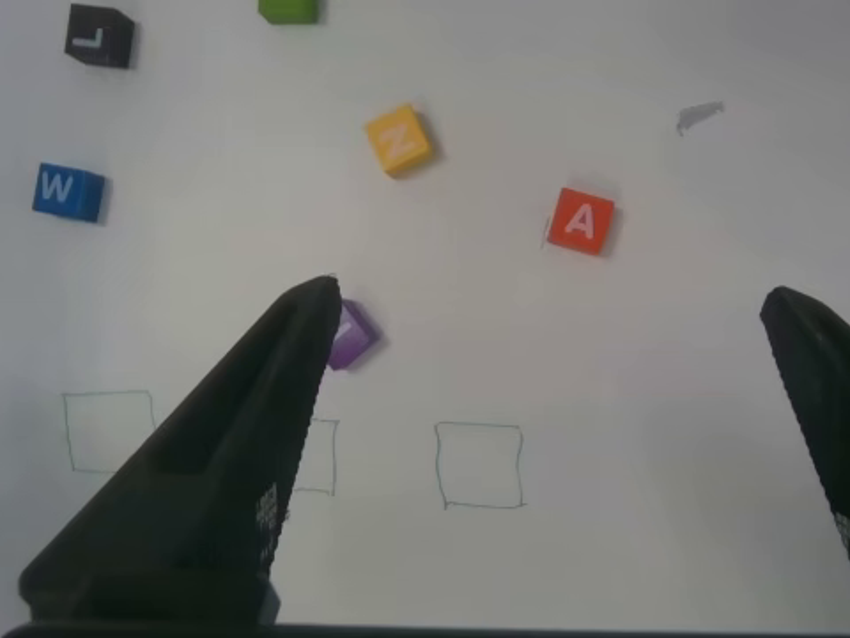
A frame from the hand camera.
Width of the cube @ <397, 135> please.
roughly 1.1 inches
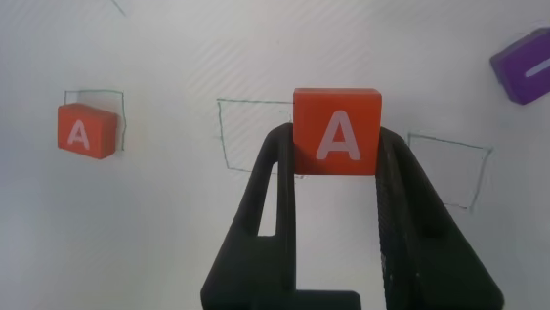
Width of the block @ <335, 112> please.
roughly 1.2 inches
